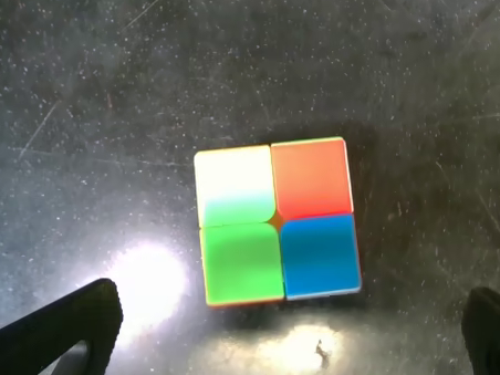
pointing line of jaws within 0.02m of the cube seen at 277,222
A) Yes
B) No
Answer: A
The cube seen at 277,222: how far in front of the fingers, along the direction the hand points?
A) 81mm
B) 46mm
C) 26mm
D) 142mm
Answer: C
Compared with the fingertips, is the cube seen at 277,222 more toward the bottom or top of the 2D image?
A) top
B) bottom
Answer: A
